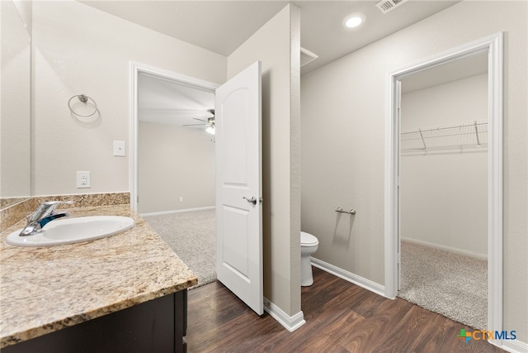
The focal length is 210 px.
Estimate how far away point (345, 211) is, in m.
2.25
